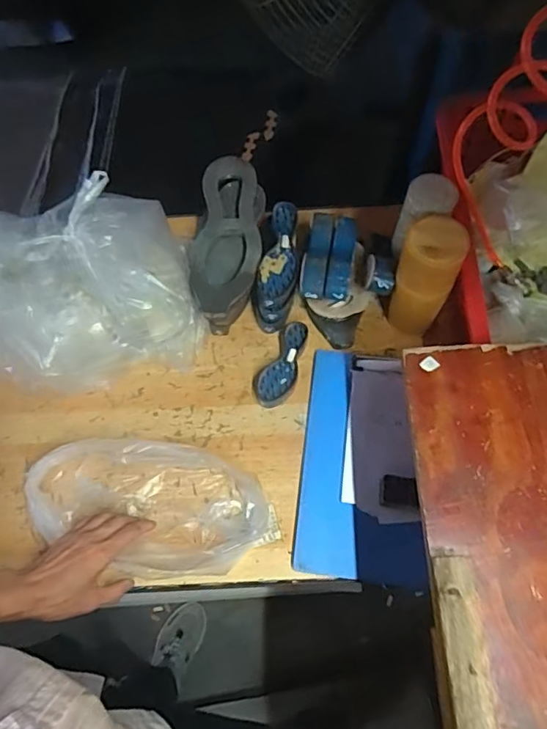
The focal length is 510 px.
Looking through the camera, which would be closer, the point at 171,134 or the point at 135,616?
the point at 135,616

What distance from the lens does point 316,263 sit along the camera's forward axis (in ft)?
2.424

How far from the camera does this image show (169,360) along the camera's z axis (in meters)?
0.779

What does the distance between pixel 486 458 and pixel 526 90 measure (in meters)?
0.597

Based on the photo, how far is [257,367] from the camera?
0.787m

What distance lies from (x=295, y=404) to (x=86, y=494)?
32.3 cm

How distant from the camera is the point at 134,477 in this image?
0.717 m

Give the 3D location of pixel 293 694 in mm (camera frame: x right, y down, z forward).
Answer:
(47, 764, 1171)

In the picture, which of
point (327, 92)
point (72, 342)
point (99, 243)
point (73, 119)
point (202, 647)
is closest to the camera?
point (99, 243)

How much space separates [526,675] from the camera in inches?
16.75

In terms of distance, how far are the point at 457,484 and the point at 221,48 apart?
5.404ft

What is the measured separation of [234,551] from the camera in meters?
0.631

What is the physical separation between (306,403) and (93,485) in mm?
328

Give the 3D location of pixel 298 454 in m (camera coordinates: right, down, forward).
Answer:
(0.036, 0.128, 0.723)

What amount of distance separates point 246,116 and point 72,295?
1241mm

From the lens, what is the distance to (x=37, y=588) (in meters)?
0.540

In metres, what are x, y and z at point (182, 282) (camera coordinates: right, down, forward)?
(-0.137, -0.124, 0.769)

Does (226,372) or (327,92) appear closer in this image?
(226,372)

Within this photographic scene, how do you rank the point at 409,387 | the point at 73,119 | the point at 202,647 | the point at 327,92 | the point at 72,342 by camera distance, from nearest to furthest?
the point at 409,387
the point at 72,342
the point at 202,647
the point at 327,92
the point at 73,119

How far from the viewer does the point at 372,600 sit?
1.327 meters

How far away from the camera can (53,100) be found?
1712 mm

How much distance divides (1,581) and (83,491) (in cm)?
19.1

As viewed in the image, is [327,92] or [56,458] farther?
[327,92]
